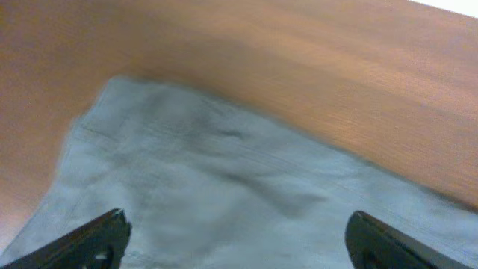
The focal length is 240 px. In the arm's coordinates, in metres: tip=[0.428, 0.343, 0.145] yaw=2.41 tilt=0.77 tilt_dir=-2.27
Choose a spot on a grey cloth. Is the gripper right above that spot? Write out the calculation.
Grey cloth: at (240, 194)
Where the gripper would land: (242, 221)
Gap right in the image ≈ -0.003 m
Gap up in the image ≈ 0.026 m
Image right, in the arm's axes = (cos(yaw), sin(yaw)) = (cos(2.41), sin(2.41)) = (-0.744, 0.668)
Image up, in the arm's axes = (-sin(yaw), cos(yaw)) = (-0.668, -0.744)
Move = gap right × image right + gap up × image up = -0.003 × (-0.744, 0.668) + 0.026 × (-0.668, -0.744) = (-0.015, -0.021) m
New position = tip + move = (0.428, 0.343) + (-0.015, -0.021) = (0.413, 0.322) m
Distance to move = √((-0.015)² + (-0.021)²) = 0.026 m
Lined up (within 0.02 m)? 0.026 ≥ 0.02, so no
